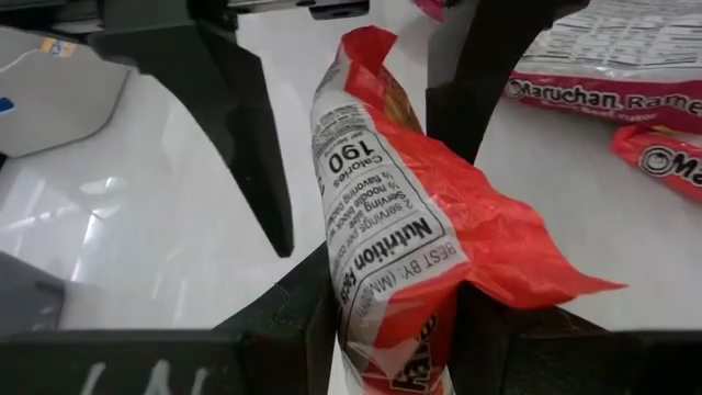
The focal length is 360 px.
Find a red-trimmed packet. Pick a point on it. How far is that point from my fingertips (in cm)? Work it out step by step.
Where the fingertips would meet: pixel (386, 263), depth ~ 11.0 cm
Red-trimmed packet: pixel (659, 153), depth ~ 17.1 cm
Ahead = object depth - fingertip depth = 17.1 - 11.0 = 6.1 cm
Right of the fingertips ~ 13.9 cm
Down from the fingertips ~ -4.2 cm
Straight-line distance = sqrt(ahead**2 + right**2 + down**2) = sqrt(6.1**2 + 13.9**2 + (-4.2)**2) = 15.7 cm
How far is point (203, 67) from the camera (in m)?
0.09
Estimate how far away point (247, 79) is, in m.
0.11
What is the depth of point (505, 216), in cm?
6.7
